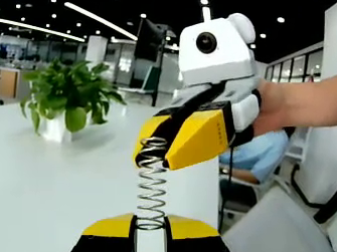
Question: Tell me whether the point at (8, 110) is closer to the camera than the point at (289, 134). Answer in JSON.
Answer: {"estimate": true}

Question: Tell me whether the point at (15, 32) is closer to the camera than the point at (301, 169). Answer in JSON.
Answer: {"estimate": false}

Question: Tell me whether the point at (264, 108) is closer to the camera than the point at (29, 173). Answer in JSON.
Answer: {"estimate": true}

Question: Depth to the point at (255, 92), please. In metres, please. Answer in JSON.
Answer: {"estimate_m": 0.188}

